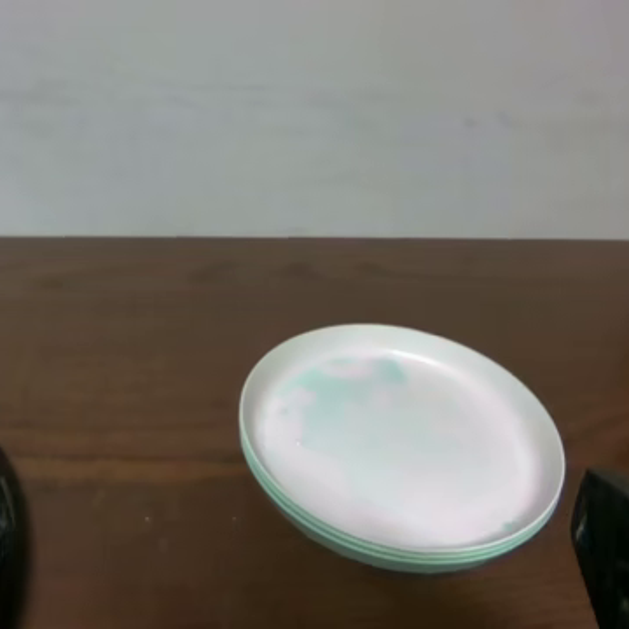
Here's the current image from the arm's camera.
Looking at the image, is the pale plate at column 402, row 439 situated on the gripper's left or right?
right
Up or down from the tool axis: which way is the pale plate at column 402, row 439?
down
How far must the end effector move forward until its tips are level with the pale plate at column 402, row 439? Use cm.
21.1
